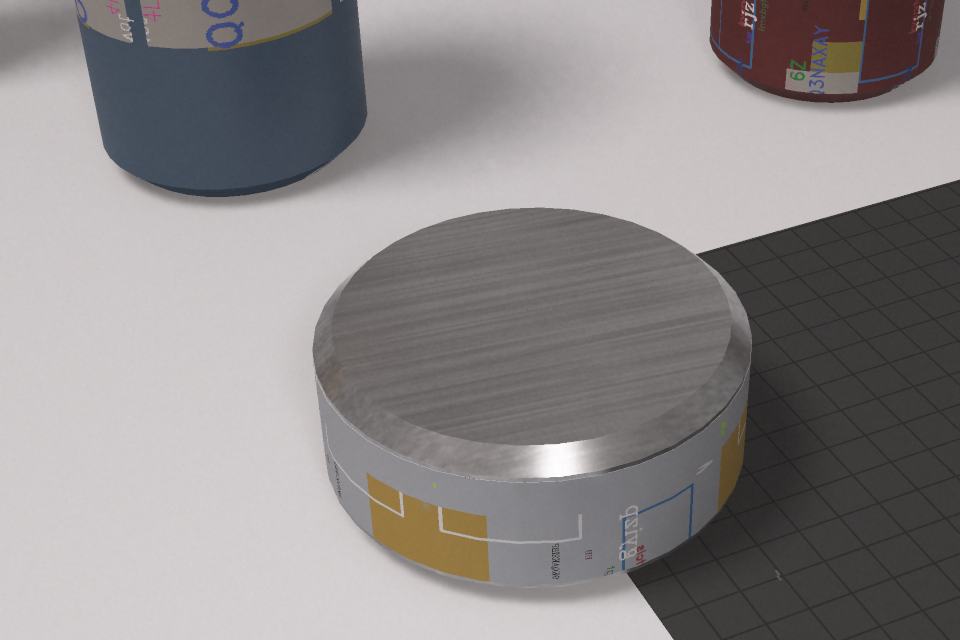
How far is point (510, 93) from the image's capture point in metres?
0.459

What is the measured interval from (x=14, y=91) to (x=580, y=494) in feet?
0.852

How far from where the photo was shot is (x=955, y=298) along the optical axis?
372 mm

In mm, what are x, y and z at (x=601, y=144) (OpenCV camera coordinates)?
(32, -47, 434)

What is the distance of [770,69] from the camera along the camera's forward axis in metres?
0.442

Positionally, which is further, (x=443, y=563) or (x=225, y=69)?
(x=225, y=69)

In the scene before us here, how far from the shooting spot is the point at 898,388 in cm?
34.6

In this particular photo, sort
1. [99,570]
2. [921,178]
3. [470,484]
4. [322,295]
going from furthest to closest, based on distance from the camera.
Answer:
[921,178]
[322,295]
[99,570]
[470,484]

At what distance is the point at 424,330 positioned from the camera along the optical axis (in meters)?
0.311

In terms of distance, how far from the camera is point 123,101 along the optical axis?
1.330ft

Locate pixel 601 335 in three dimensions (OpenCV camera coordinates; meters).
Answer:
(0.023, 0.003, 0.308)

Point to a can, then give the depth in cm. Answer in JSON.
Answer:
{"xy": [533, 396], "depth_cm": 29.4}

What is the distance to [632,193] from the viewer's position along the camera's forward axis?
1.358 feet

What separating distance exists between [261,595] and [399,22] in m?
0.241

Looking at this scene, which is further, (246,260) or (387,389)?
(246,260)

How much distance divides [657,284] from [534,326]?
28 millimetres

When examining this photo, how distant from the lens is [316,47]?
1.319ft

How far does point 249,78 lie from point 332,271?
5.2 centimetres
